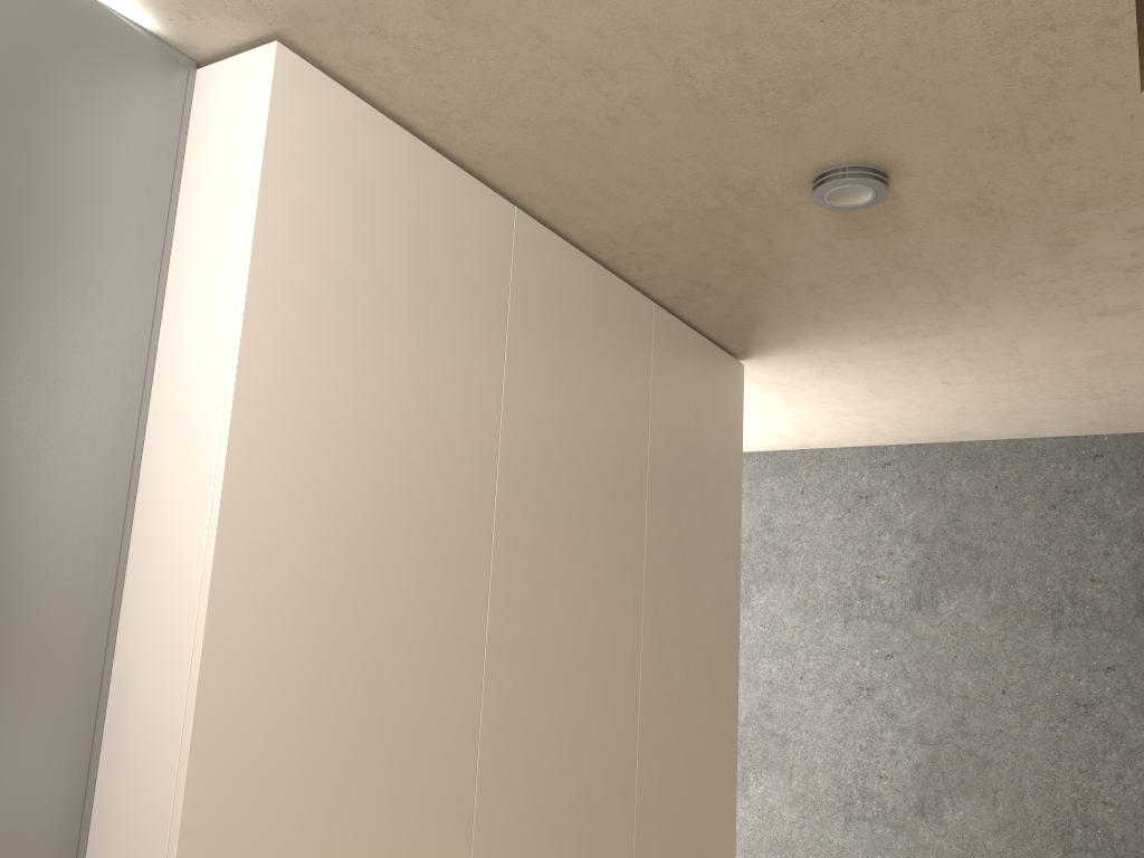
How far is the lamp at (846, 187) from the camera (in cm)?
231.9
